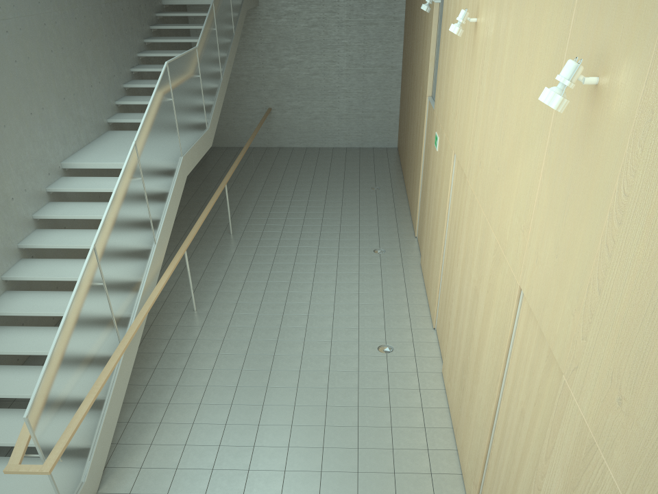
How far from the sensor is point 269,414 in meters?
5.59

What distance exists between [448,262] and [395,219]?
4334 millimetres

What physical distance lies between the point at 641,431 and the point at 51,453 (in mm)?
3689

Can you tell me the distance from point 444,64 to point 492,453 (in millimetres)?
4906

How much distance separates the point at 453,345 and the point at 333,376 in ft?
4.50

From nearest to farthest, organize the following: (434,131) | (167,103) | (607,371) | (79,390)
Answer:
(607,371) → (79,390) → (167,103) → (434,131)

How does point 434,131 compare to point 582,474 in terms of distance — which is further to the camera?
point 434,131

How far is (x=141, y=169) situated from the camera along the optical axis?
6408mm

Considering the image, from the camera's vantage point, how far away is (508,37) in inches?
170

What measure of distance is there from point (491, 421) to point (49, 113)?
659 cm

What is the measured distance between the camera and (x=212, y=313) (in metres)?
7.60

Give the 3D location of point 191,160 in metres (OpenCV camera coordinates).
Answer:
(-1.80, -1.06, 8.30)

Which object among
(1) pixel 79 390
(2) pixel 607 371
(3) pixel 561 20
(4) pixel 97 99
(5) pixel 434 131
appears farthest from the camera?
(4) pixel 97 99

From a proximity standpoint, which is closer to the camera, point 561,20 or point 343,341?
point 561,20

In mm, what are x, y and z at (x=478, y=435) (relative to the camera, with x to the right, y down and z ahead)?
(1145, 1385, 4228)

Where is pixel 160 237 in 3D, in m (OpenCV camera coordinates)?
(-1.87, -0.08, 6.81)

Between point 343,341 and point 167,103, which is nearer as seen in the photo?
point 343,341

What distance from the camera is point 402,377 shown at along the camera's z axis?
619 cm

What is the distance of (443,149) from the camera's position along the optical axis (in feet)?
23.3

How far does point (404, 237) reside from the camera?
996cm

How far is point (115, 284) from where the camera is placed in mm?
5477

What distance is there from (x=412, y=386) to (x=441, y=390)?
0.98ft

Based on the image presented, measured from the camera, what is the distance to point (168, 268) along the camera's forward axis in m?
6.76
